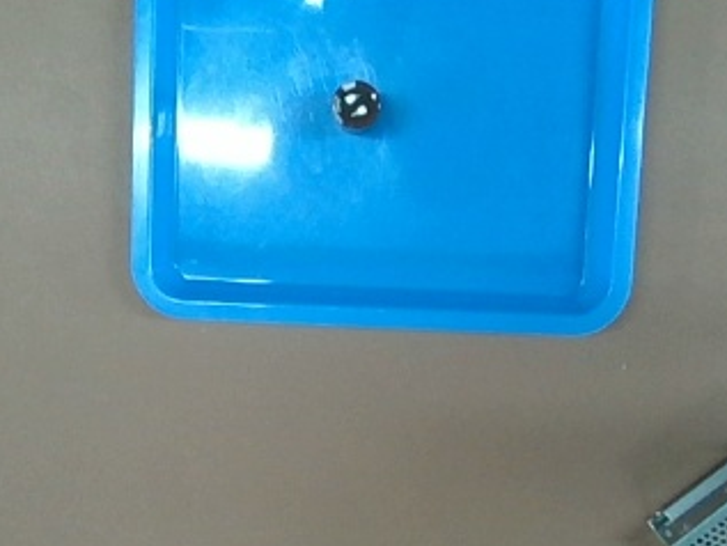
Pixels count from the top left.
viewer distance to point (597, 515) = 64.0 centimeters
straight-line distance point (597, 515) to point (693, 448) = 8.3 centimeters
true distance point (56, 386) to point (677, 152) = 46.7 centimeters
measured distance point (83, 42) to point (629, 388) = 45.2 centimeters
